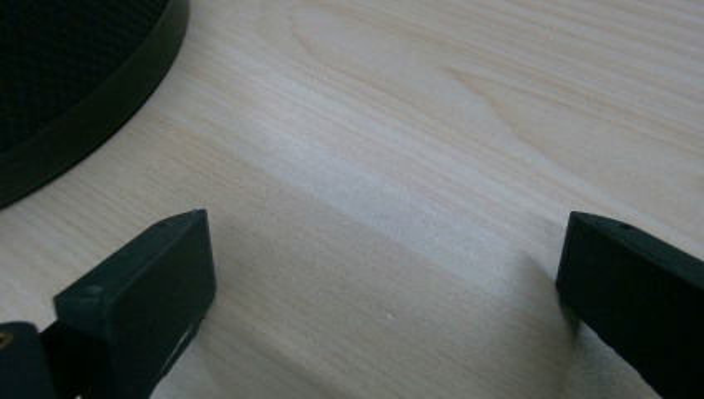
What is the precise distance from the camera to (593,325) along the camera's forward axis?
0.075m

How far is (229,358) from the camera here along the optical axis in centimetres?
9.0

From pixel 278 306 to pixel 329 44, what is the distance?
10.0cm

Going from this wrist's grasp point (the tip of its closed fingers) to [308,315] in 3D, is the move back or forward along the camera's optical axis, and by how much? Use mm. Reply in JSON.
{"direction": "back", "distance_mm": 18}

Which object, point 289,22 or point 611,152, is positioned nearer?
point 611,152

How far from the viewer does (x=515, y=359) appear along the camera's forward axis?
0.291 ft

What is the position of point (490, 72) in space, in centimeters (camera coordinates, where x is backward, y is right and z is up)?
(-13.3, 5.2, 4.7)

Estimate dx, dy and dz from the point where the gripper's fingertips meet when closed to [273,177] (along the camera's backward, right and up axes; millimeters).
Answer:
(-1, -33, 13)

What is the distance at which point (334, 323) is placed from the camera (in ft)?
0.306

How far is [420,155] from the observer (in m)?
0.117

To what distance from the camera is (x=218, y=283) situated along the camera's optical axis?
98 mm

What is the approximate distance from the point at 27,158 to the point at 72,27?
0.038 m

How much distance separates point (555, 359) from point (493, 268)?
2.6 cm

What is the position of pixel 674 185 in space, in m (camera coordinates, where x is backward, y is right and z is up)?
(-0.111, 0.100, 0.004)

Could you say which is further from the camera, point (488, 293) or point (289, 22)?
point (289, 22)

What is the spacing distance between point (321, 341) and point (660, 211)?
0.347ft

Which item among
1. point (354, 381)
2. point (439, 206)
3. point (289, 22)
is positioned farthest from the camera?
point (289, 22)

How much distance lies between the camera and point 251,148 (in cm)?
11.8

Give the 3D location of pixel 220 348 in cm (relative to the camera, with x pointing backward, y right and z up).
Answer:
(-9.1, -3.3, -3.8)

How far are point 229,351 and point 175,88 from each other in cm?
9.4

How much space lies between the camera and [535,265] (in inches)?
3.93

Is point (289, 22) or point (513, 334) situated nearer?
point (513, 334)

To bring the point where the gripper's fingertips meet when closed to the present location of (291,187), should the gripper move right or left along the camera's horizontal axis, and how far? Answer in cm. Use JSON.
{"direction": "left", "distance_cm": 2.7}

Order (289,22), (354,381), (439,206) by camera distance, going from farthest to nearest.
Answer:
(289,22) → (439,206) → (354,381)

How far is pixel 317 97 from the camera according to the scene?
0.128 m

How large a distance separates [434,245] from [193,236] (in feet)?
0.208

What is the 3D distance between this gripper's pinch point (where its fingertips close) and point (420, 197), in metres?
0.014
